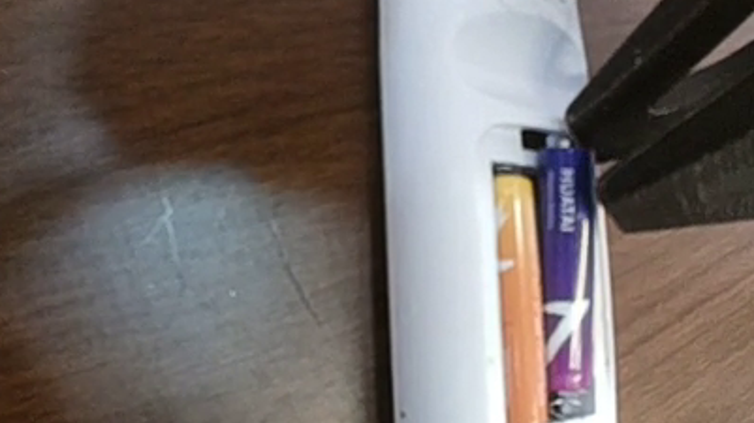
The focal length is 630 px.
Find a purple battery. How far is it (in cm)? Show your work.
Location: (566, 168)
Opposite edges: (566, 147), (566, 416)
Size in the image = 416 - 147 = 269 px
Actual size ≈ 4.7 cm
Depth = focal length · actual size / size in the image = 630 · 4.7 / 269 = 11.0 cm
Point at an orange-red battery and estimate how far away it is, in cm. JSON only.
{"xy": [519, 284], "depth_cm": 10.4}
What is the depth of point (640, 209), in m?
0.10
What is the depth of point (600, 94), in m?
0.10
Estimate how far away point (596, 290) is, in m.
0.11
